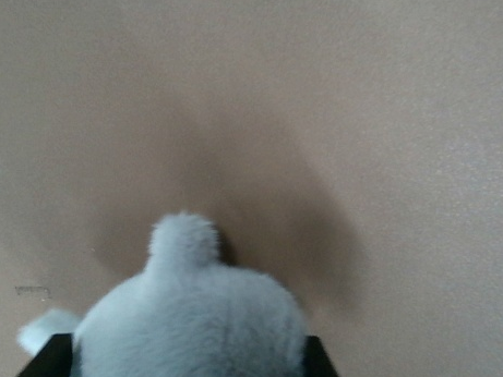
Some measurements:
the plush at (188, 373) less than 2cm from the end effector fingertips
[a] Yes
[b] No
b

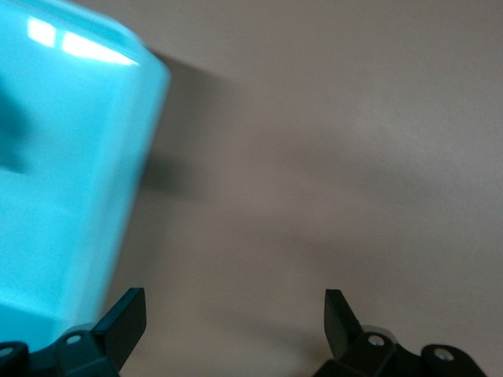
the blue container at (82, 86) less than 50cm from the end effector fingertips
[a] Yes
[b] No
a

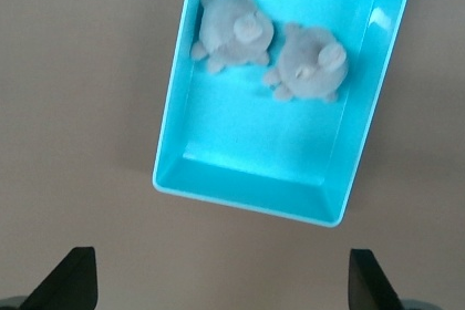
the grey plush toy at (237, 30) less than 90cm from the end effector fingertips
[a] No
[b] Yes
b

